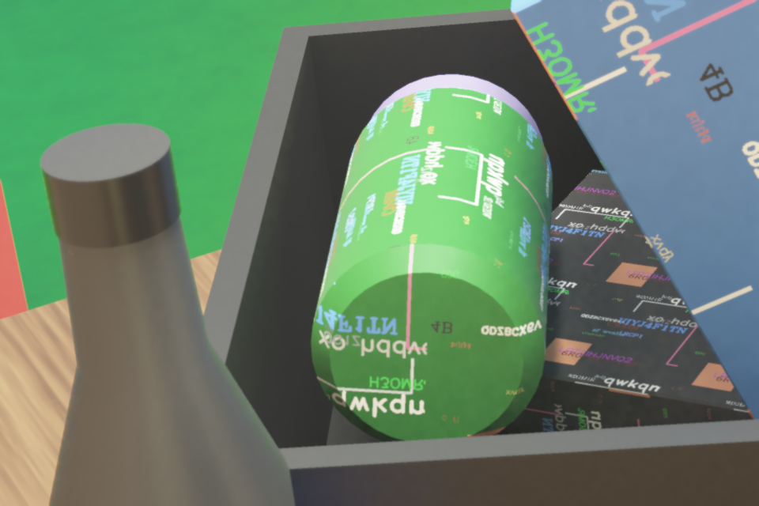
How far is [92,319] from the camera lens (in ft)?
1.921

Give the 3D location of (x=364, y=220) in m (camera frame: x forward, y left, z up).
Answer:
(0.747, 0.004, 0.009)

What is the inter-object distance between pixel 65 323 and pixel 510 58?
0.215m

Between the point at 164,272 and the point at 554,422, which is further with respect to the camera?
the point at 554,422

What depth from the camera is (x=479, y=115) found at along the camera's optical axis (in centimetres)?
80.6

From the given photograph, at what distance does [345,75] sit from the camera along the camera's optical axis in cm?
92.3

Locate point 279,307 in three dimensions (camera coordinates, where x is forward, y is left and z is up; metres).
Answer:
(0.812, 0.032, -0.017)

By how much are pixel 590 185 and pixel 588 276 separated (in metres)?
0.067

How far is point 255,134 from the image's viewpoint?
0.847m

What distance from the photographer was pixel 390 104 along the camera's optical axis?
82.6 cm

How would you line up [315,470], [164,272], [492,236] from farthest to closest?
[492,236] → [315,470] → [164,272]

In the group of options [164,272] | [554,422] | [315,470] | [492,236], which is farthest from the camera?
[554,422]

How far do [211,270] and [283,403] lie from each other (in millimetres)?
225

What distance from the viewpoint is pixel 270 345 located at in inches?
31.11

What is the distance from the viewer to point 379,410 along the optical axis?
0.735 m

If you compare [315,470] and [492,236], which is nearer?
[315,470]

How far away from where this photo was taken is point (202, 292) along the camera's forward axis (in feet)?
3.310

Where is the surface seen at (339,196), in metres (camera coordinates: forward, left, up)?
(0.947, 0.015, 0.021)

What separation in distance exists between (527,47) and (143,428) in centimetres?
35.7

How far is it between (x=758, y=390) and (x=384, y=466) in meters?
0.117

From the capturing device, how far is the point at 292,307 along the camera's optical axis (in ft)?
2.745

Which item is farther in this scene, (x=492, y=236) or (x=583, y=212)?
(x=583, y=212)

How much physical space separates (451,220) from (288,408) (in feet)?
0.376
